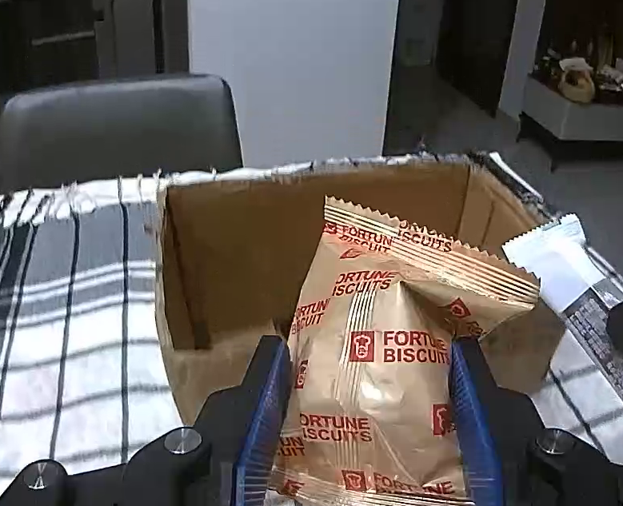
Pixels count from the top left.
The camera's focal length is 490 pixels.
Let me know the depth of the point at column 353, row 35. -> 4.2 ft
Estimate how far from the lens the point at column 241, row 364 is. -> 0.7 ft
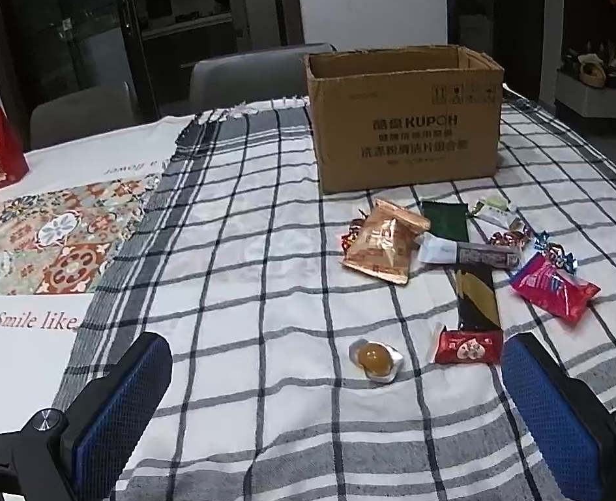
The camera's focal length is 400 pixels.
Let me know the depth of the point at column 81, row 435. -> 0.2 ft
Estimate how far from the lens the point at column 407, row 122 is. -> 1.4 ft
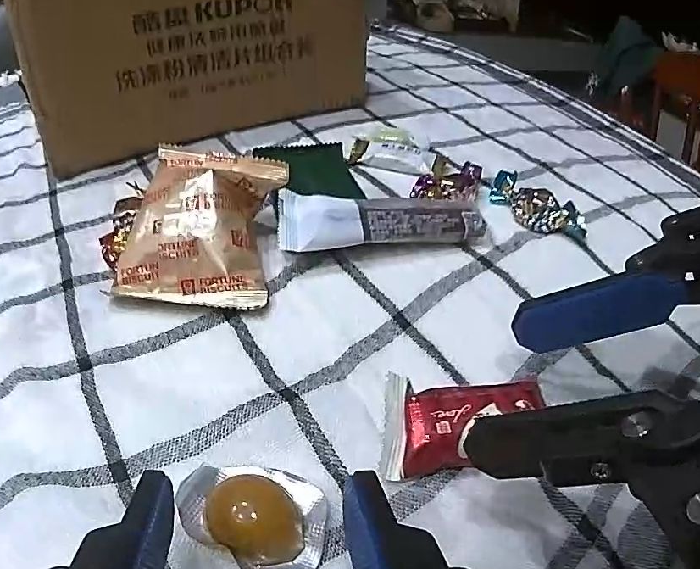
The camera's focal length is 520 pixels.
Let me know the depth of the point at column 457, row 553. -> 0.4 ft
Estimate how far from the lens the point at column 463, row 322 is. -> 0.7 ft
